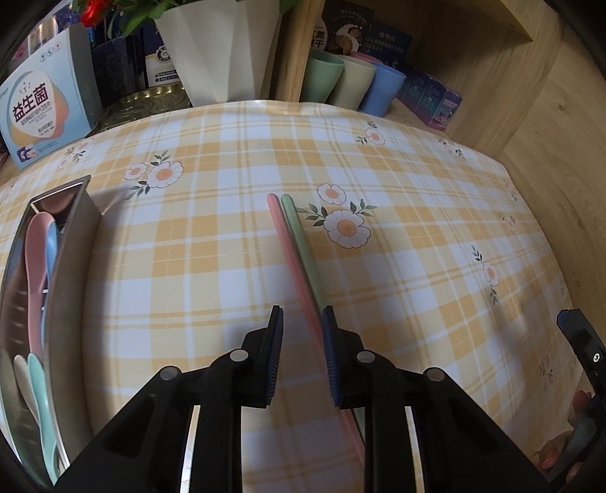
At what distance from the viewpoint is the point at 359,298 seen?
15.6cm

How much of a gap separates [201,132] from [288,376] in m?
0.253

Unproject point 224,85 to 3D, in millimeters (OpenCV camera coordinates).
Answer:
(-99, -214, 233)

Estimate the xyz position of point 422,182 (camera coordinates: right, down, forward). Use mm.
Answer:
(148, -85, 250)

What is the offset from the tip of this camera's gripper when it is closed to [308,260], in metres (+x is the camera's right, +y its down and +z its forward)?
(0.005, -0.029, 0.033)

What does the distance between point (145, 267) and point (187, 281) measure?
0.036 m

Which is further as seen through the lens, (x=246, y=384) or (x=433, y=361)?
(x=433, y=361)

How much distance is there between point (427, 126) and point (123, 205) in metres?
0.591

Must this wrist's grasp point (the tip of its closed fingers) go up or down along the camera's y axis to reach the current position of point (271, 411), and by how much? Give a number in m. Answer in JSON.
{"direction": "down", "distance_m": 0.055}

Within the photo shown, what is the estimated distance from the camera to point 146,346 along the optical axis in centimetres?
11.2

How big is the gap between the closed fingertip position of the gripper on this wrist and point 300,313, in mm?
13

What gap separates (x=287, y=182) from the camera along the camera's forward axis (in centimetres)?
20.2

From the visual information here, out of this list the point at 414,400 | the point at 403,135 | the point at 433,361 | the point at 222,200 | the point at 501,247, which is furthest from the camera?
the point at 403,135

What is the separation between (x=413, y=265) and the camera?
0.180 meters

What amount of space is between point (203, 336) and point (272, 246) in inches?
3.06

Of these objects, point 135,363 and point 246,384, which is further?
point 135,363

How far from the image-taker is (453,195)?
25.4 centimetres

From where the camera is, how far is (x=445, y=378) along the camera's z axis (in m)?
0.060

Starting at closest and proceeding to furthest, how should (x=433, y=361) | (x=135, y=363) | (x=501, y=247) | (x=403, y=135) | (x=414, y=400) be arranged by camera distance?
1. (x=414, y=400)
2. (x=135, y=363)
3. (x=433, y=361)
4. (x=501, y=247)
5. (x=403, y=135)

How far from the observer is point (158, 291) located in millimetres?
132

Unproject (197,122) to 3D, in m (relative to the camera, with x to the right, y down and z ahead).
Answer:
(-0.125, -0.156, 0.230)

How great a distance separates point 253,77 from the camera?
23.9 centimetres

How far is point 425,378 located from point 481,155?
1.775ft

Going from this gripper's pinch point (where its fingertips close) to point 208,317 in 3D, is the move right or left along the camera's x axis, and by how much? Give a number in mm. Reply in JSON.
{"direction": "left", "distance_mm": 57}

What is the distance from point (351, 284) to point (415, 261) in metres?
0.068

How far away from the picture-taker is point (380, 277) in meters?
0.168

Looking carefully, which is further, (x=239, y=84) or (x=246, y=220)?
(x=239, y=84)
